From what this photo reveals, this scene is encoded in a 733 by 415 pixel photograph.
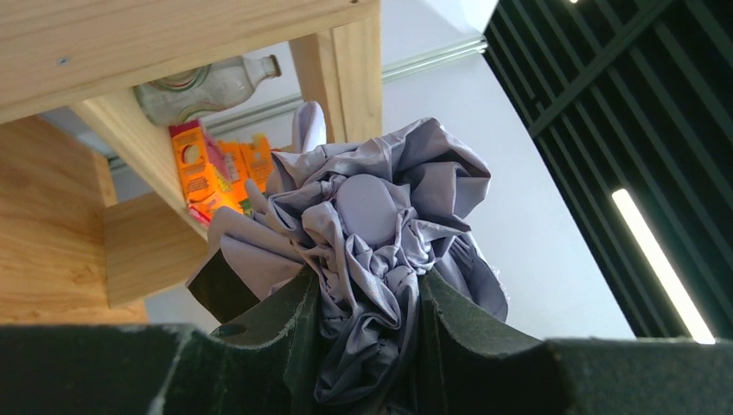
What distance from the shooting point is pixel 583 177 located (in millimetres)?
2446

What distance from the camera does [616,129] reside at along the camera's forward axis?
209.9 centimetres

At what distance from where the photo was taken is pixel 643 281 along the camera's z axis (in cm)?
224.2

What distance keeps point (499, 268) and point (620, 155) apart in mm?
1833

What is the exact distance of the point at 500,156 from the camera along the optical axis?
35.84 inches

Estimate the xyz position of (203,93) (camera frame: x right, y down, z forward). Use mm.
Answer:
(-202, -139, 441)

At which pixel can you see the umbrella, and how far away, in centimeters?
[380, 203], 10.5 centimeters

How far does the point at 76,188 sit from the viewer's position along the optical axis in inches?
24.83

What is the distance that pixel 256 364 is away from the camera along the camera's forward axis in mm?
44

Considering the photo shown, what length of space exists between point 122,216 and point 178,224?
0.12m

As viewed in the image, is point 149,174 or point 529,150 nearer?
point 149,174

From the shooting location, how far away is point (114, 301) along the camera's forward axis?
607 mm

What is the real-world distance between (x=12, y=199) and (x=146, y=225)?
198mm

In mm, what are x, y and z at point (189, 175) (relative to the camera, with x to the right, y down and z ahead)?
(-237, -47, 479)

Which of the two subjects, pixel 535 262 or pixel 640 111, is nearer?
pixel 535 262

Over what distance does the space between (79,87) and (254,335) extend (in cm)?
33.5

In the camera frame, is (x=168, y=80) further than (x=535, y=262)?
No

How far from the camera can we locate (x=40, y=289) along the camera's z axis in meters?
0.47
